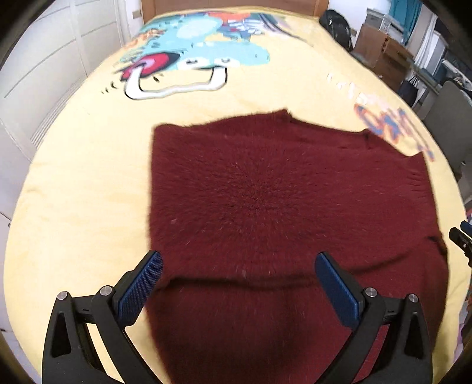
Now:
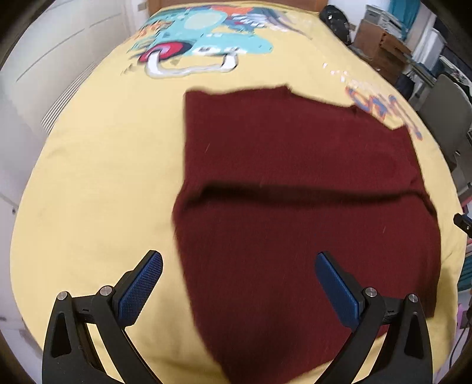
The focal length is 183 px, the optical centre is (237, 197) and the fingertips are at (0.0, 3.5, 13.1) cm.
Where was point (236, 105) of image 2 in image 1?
[221, 140]
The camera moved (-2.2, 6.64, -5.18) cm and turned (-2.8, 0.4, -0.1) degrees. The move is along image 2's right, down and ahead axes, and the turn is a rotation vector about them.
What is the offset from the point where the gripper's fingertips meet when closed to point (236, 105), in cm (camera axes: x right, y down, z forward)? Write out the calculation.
Match in image 1: (221, 140)
Lens distortion: too large to triangulate
Estimated depth ≈ 26.0 cm
Right of the camera ≈ -0.1 cm
Down from the camera ≈ -14.2 cm
Offset = (right, down, depth) - fingertips = (-0.1, -14.2, 26.0) - (0.0, 3.5, 13.1) = (-0.1, -17.7, 12.9) cm
If I closed now, would that point be between the fingertips? no
